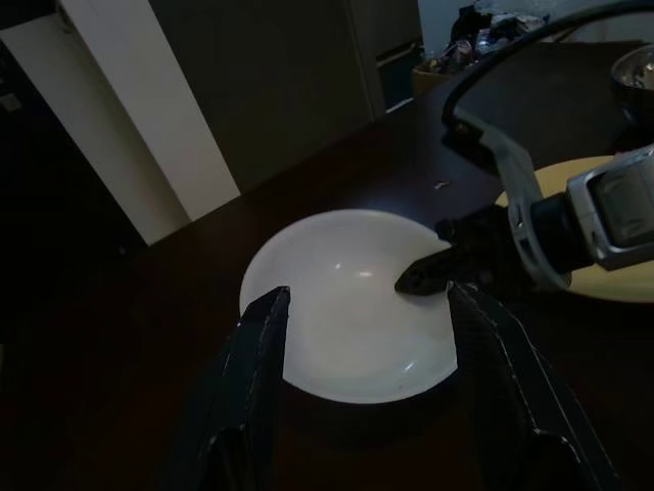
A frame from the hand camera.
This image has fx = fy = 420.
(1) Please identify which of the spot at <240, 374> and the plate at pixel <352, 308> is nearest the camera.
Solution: The spot at <240, 374>.
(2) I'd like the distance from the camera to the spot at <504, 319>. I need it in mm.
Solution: 85 mm.
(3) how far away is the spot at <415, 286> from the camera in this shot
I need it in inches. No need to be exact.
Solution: 12 in.
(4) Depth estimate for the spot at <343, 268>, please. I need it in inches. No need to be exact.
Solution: 14 in.
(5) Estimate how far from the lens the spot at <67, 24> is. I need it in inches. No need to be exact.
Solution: 31 in.
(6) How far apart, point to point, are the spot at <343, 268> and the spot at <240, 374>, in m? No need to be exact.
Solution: 0.29 m.
